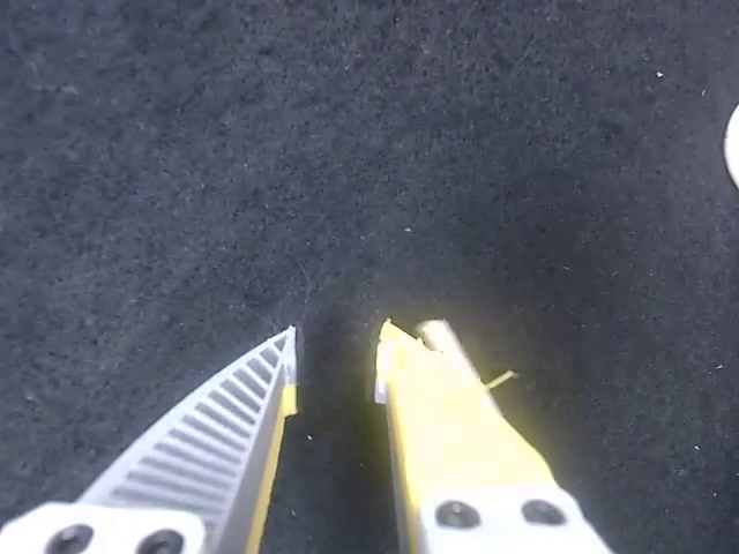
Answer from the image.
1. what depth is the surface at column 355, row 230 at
About 141 millimeters
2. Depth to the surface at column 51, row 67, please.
About 124 millimeters
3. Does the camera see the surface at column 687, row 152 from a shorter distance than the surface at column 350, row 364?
No
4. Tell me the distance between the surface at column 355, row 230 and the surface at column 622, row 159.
About 85 millimeters
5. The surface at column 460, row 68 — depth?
About 146 millimeters
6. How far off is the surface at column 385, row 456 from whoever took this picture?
About 144 millimeters
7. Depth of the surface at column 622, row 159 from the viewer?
About 158 millimeters
